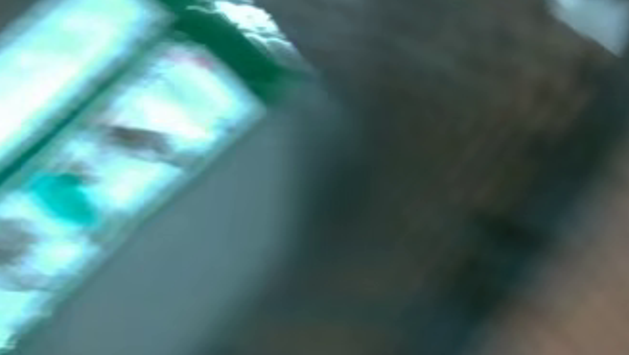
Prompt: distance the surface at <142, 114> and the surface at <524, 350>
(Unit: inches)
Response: 12.2 in

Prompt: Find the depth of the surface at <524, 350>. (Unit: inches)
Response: 17.5 in

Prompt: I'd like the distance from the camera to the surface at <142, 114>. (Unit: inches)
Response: 15.0 in

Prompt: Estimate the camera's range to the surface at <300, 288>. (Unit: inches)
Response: 16.2 in

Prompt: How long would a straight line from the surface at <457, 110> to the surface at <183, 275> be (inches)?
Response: 9.5 in

